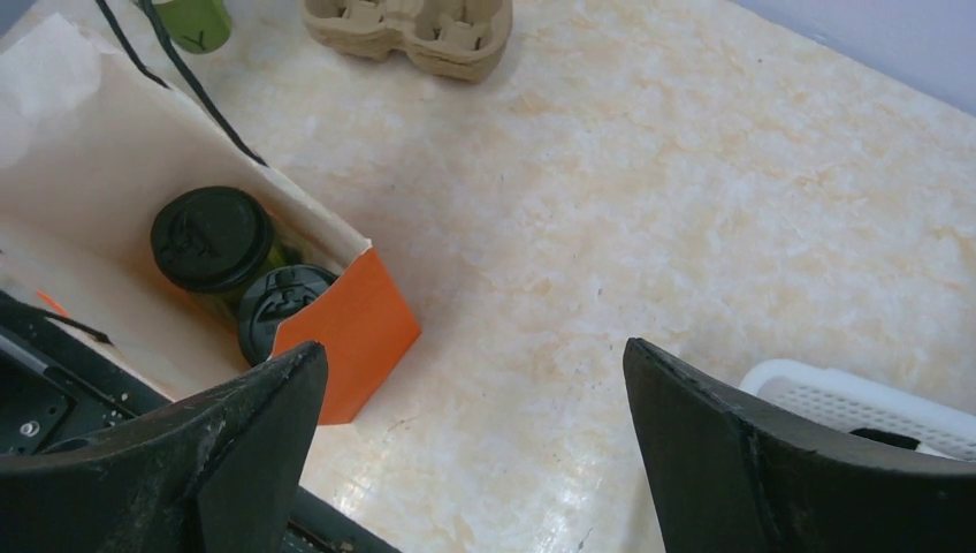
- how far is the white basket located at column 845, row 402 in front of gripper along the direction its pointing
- 9.7 cm.
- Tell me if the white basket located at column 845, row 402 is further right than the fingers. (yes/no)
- Yes.
